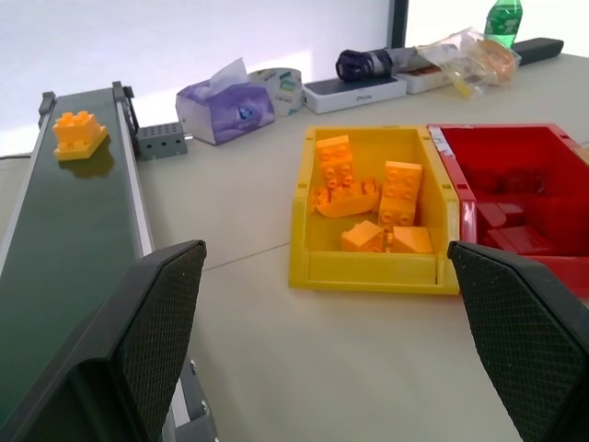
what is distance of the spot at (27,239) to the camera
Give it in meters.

0.251

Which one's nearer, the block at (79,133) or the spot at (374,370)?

spot at (374,370)

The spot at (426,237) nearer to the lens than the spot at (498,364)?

No

